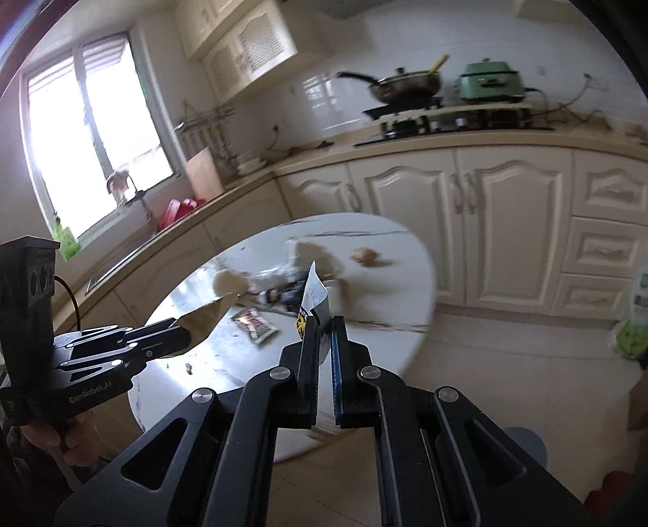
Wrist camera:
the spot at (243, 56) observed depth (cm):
103.8
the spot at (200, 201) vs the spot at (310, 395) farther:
spot at (200, 201)
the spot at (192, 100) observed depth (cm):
122.0
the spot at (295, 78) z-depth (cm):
130.4
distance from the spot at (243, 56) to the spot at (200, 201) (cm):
90.8
